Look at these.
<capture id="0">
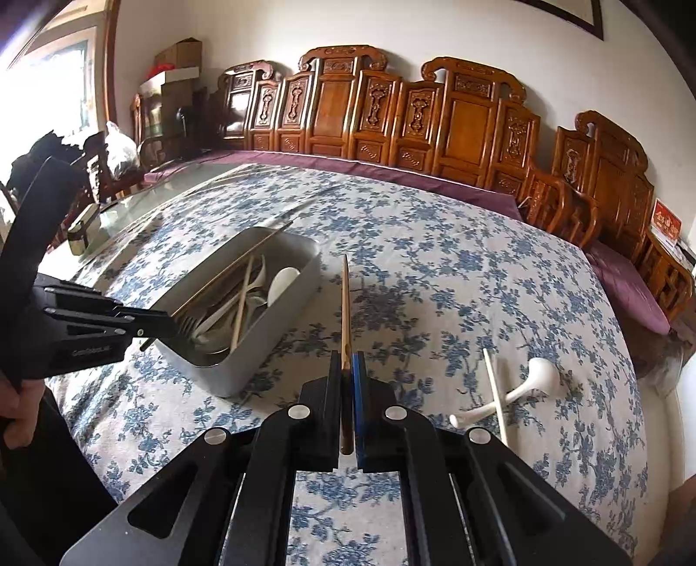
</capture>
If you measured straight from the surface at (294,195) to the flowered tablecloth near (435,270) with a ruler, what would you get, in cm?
36.8 centimeters.
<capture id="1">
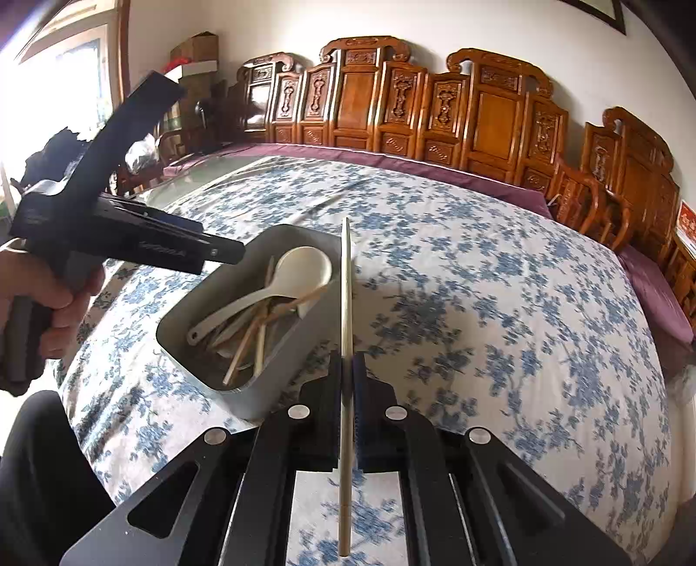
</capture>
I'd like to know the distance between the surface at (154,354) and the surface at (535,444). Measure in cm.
40.3 centimeters.
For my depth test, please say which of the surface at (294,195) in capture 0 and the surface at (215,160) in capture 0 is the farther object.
The surface at (215,160) in capture 0.
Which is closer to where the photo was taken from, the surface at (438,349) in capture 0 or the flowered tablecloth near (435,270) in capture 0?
The surface at (438,349) in capture 0.
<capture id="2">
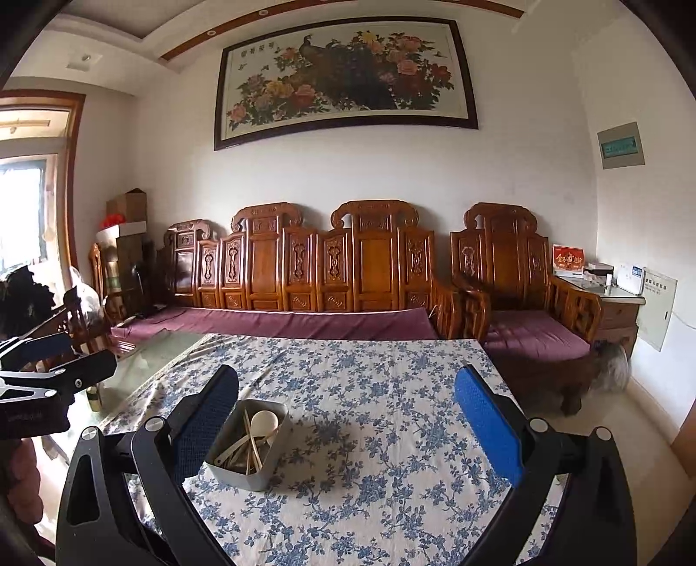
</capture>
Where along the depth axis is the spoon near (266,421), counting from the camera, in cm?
50.9 centimeters.
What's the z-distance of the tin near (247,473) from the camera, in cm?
37.8 centimeters.
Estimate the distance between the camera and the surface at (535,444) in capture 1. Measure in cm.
17.1 centimeters.
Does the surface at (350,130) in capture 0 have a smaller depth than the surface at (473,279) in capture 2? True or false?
True.
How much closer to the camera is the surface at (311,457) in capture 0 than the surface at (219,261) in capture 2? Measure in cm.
167.3 centimeters.
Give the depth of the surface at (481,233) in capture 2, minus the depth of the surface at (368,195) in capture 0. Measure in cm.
86.1 centimeters.
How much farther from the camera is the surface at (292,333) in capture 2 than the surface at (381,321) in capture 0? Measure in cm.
98.7 centimeters.
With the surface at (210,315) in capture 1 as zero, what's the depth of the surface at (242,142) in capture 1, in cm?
131.0 centimeters.
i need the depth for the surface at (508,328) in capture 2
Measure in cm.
113.3 centimeters.
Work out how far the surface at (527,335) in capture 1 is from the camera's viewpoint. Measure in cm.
26.3 centimeters.
